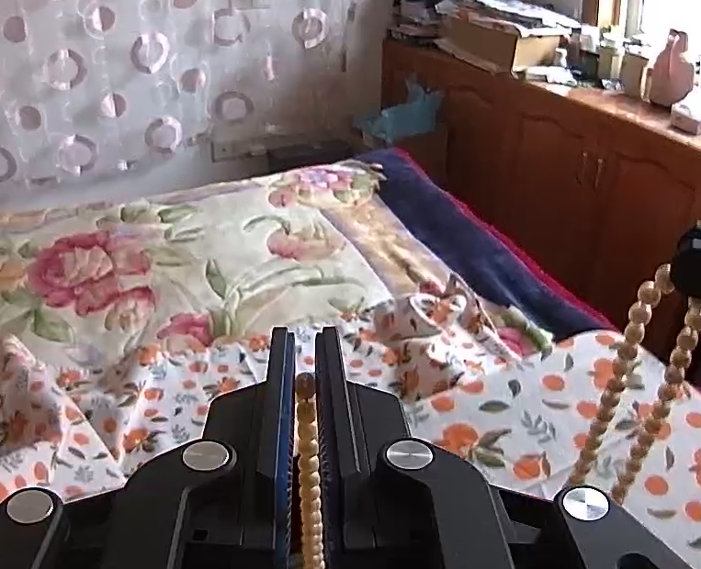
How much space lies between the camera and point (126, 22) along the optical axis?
1706 millimetres

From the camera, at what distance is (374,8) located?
6.935 feet

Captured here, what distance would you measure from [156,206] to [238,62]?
944 millimetres

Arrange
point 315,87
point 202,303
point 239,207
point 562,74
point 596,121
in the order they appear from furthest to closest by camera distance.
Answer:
1. point 315,87
2. point 562,74
3. point 596,121
4. point 239,207
5. point 202,303

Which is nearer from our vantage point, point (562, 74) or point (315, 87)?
point (562, 74)

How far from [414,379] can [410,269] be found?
36.2 cm

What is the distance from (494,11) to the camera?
1665 millimetres

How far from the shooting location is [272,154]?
2.187 meters

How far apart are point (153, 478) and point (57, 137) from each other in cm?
207.5

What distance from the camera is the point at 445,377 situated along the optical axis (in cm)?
78.7

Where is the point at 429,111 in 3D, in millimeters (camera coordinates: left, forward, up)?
(-293, 1964, 619)

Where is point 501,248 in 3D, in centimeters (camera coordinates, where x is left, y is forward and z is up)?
(-32.9, 120.2, 7.3)

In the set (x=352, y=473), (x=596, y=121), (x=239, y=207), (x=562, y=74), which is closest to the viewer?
(x=352, y=473)

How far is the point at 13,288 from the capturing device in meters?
0.983

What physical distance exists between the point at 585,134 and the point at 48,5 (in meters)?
1.780

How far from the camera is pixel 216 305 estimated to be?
101.4 centimetres

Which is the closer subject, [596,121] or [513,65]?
[596,121]

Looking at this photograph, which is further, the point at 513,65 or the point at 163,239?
the point at 513,65

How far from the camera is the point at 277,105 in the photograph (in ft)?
6.955

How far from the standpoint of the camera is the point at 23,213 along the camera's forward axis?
1.227 m

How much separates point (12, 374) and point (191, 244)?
1.793 feet

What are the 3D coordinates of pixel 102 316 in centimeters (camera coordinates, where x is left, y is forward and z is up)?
(44.6, 95.7, -6.7)

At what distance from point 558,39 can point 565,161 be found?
1.555 ft
